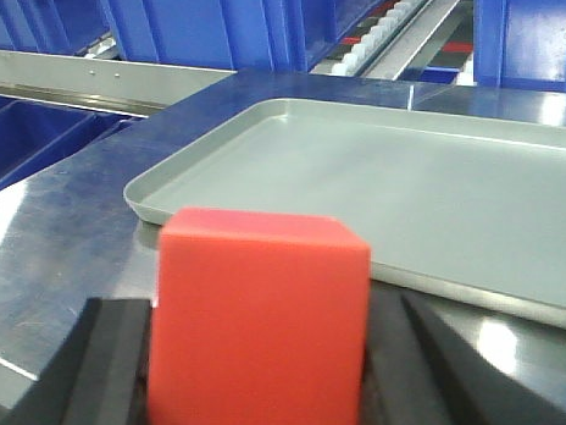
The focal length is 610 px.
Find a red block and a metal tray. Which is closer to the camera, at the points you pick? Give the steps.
Red block: pixel (257, 320), depth ≈ 9.4 cm
Metal tray: pixel (494, 214), depth ≈ 39.5 cm
Compare the depths: 9.4 < 39.5
Closer: red block
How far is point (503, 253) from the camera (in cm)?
35.7
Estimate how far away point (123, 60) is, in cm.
90.5
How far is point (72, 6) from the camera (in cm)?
98.7
